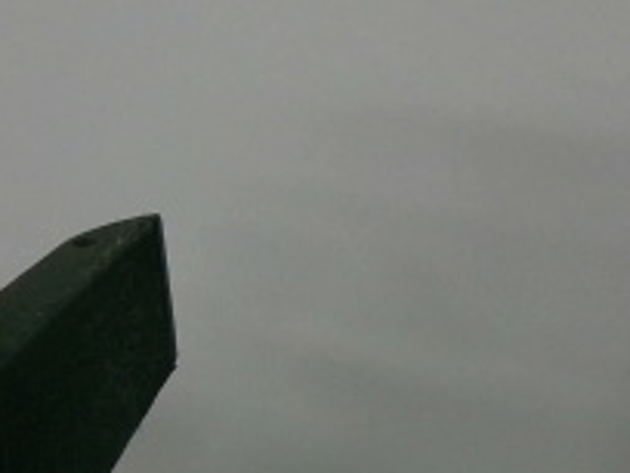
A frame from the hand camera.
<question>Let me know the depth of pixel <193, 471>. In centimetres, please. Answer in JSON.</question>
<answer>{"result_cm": 12}</answer>
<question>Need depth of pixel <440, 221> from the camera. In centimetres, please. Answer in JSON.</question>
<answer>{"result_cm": 14}</answer>
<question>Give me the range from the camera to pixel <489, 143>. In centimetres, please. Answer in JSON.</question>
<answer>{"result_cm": 15}</answer>
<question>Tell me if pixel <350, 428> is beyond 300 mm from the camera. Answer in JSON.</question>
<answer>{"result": false}</answer>
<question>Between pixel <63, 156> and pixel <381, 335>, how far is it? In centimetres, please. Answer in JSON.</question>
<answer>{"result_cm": 9}</answer>
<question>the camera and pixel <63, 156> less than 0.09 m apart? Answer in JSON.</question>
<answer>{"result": false}</answer>
